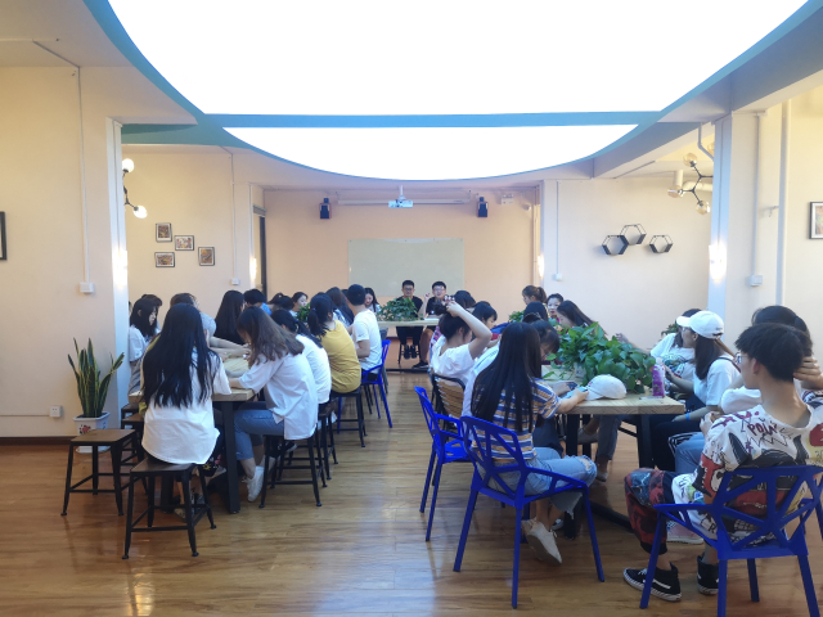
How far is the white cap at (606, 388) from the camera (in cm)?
411.2
